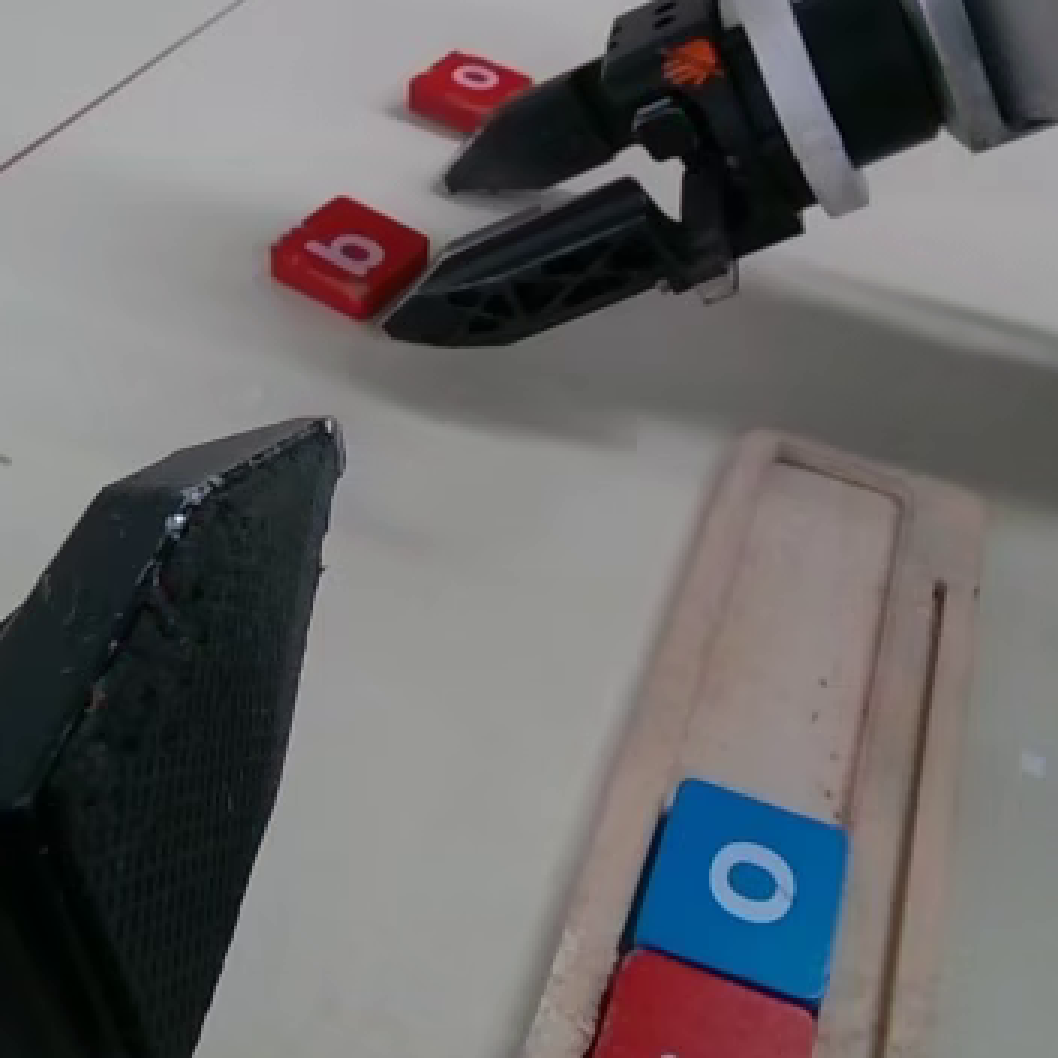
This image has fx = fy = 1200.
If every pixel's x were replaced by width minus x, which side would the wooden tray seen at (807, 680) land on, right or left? left
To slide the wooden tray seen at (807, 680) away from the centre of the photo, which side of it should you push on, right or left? left
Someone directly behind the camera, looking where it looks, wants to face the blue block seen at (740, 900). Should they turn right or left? right
